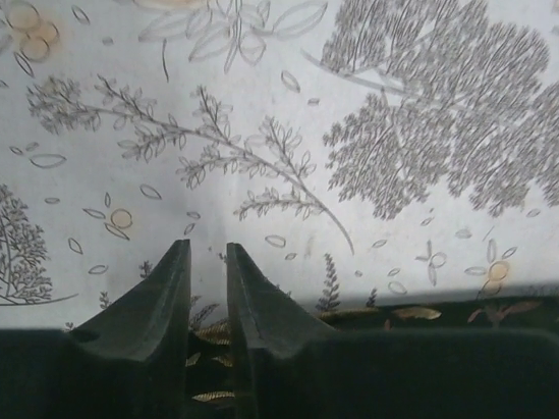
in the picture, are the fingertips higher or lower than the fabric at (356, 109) lower
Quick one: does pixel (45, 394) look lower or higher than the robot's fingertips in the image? lower
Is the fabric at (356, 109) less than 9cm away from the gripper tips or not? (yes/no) yes
